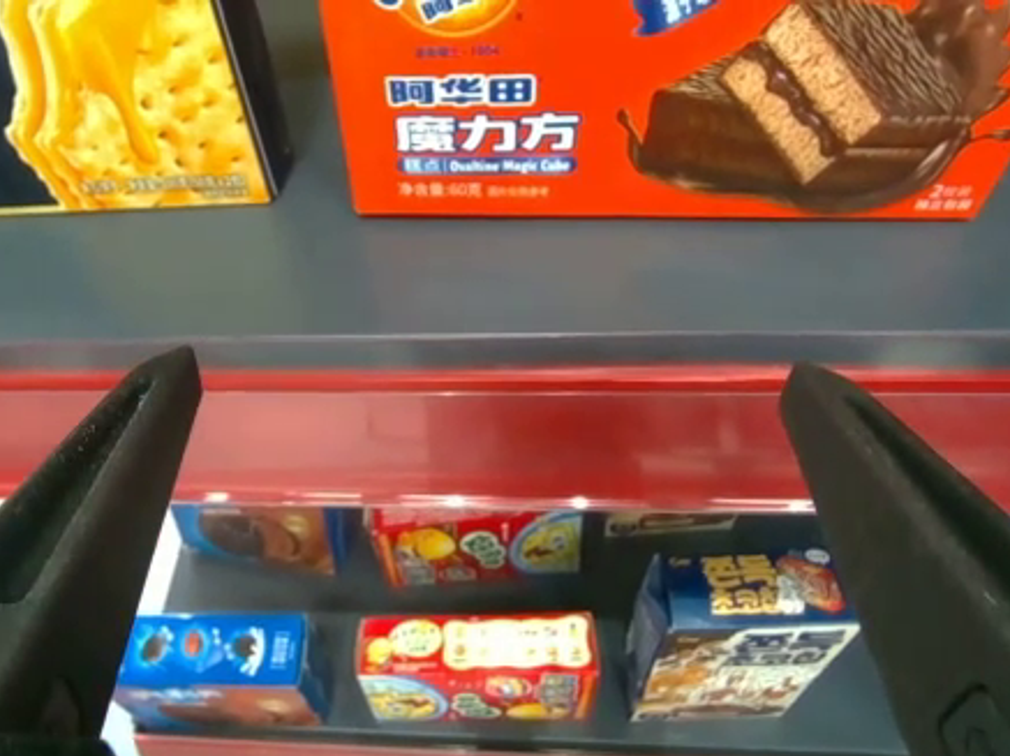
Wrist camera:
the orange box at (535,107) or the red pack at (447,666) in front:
the orange box
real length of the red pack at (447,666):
0.147 metres
